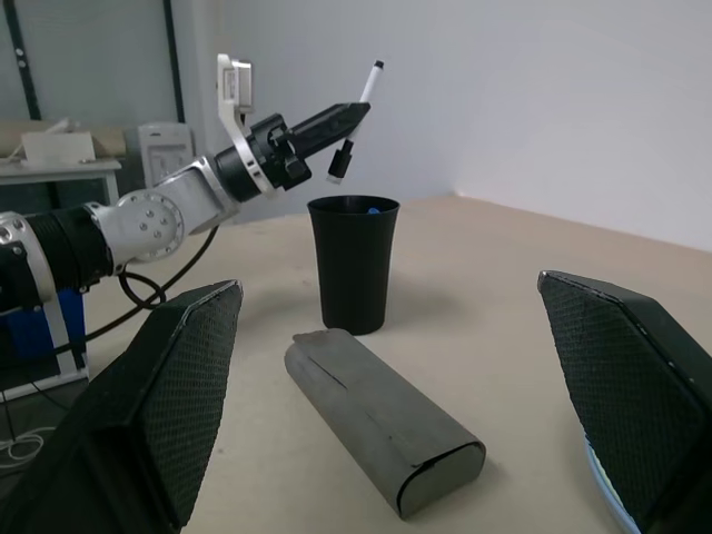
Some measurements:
Between the spot at pixel <180, 304> and the spot at pixel <524, 451>, the more distant from the lens is the spot at pixel <524, 451>.
Measured from the camera, the spot at pixel <295, 315> is 42 cm away.
From the viewpoint of this photo, the spot at pixel <666, 476> is 6 cm away.
The spot at pixel <455, 188> sits deeper in the scene than the spot at pixel <631, 387>, by 90 cm.
The distance from the camera to the spot at pixel <374, 434> is 23 cm.
